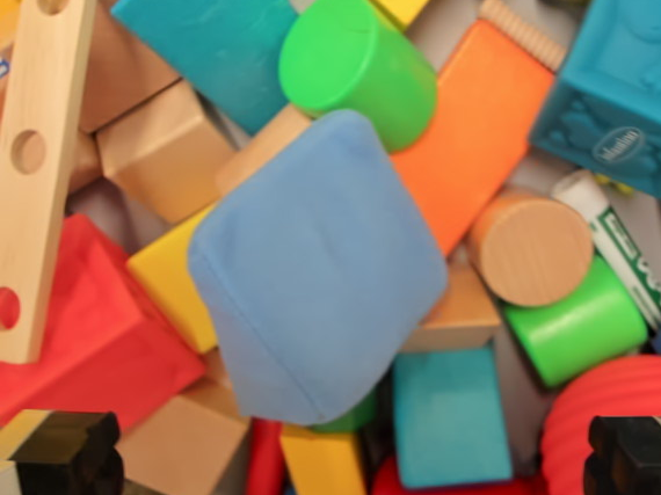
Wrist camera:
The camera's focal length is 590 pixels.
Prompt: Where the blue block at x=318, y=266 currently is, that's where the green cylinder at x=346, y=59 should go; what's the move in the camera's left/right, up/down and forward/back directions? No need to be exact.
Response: left: 7 mm; down: 69 mm; back: 24 mm

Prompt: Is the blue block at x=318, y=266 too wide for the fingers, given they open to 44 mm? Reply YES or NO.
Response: YES

